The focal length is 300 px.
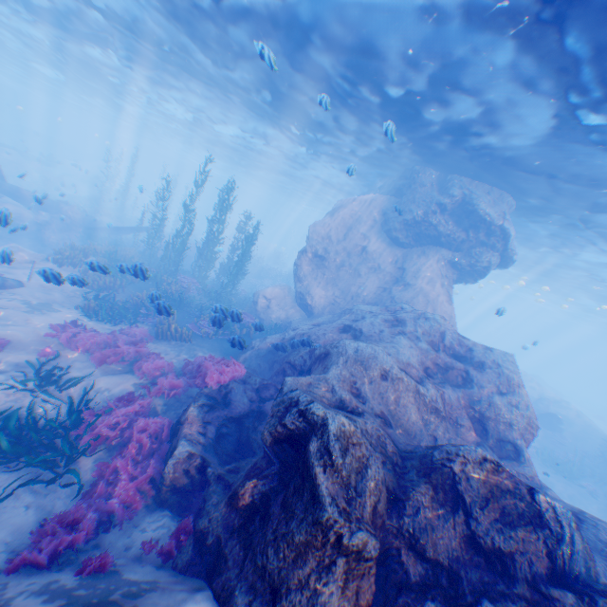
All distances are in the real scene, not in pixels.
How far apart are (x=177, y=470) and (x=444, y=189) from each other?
1767 centimetres

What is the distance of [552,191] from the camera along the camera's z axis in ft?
45.9

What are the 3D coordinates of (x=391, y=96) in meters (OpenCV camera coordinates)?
(3.45, -8.15, 11.94)

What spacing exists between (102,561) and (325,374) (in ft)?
15.9

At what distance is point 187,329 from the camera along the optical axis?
46.8ft

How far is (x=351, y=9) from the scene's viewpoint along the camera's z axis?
28.5 ft

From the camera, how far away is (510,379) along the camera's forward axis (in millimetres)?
9625

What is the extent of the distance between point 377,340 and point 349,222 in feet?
34.1

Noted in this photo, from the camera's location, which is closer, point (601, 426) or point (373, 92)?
point (373, 92)

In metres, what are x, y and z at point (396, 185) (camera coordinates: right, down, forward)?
(5.84, -7.38, 18.97)

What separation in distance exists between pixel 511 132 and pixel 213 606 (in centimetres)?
1510

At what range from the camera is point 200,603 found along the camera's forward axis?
3.64 m

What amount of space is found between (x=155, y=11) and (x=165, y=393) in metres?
15.8

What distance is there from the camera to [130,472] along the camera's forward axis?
6.45 m

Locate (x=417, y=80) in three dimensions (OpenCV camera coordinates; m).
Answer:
(3.92, -7.66, 10.41)

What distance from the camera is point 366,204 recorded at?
18750 mm

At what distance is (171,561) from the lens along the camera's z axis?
188 inches

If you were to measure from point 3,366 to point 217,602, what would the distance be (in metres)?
8.78

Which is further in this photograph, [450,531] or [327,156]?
[327,156]

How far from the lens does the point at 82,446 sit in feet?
20.9

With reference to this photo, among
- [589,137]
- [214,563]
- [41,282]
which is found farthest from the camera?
[41,282]

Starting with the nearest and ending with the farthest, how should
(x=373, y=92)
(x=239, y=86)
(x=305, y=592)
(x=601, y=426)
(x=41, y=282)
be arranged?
(x=305, y=592) → (x=373, y=92) → (x=41, y=282) → (x=239, y=86) → (x=601, y=426)

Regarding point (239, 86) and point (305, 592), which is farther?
point (239, 86)
